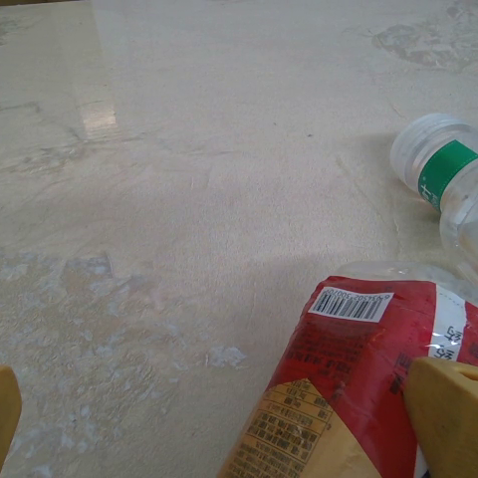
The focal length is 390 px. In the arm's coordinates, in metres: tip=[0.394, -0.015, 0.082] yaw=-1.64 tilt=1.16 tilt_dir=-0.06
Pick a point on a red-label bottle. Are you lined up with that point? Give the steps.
Red-label bottle: pixel (358, 388)
Going straight down, the gripper lands at: (211, 443)
Offset right in the image ≈ 0.036 m
Offset up in the image ≈ -0.002 m
Image right, in the arm's axes = (cos(yaw), sin(yaw)) = (cos(-1.64), sin(-1.64)) = (-0.069, -0.998)
Image up, in the arm's axes = (-sin(yaw), cos(yaw)) = (0.998, -0.069)
Move = offset right × image right + offset up × image up = 0.036 × (-0.069, -0.998) + (-0.002) × (0.998, -0.069) = (-0.004, -0.036) m
New position = tip + move = (0.394, -0.015) + (-0.004, -0.036) = (0.390, -0.051) m
Length of the move = √((-0.004)² + (-0.036)²) = 0.036 m
Lined up (within 0.02 m)? 0.036 ≥ 0.02, so no
